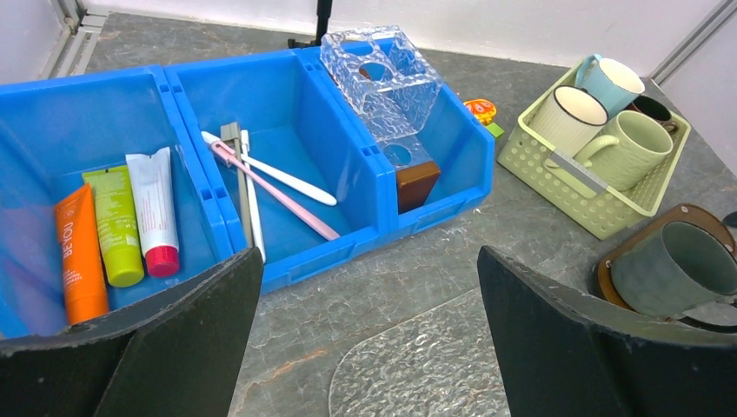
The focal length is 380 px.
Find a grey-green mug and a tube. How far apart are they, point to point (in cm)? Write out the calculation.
Grey-green mug: at (673, 274), depth ~ 38.3 cm
Tube: at (149, 168), depth ~ 41.0 cm
Difference across the image ~ 56.7 cm
Depth difference = 41.0 - 38.3 = 2.7 cm
Distance = sqrt(difference across the image**2 + depth difference**2) = sqrt(56.7**2 + 2.7**2) = 56.8 cm
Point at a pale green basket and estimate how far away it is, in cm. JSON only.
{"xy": [607, 210], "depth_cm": 49.3}
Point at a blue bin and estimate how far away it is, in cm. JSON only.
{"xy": [77, 121], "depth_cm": 36.3}
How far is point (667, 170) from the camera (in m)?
0.53
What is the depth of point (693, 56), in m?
0.83
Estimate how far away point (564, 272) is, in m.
0.49
